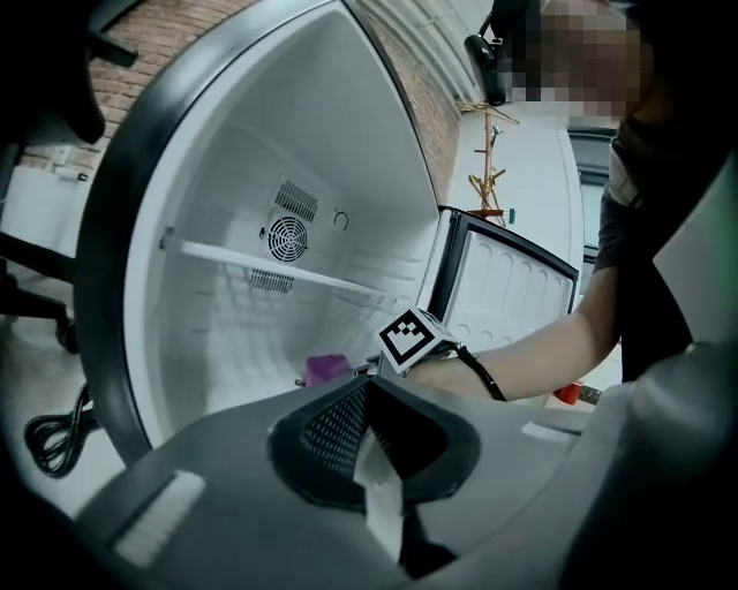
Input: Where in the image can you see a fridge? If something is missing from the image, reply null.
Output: [231, 324]
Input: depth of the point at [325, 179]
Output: 30.1 centimetres
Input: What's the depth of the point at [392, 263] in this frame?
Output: 37.3 centimetres
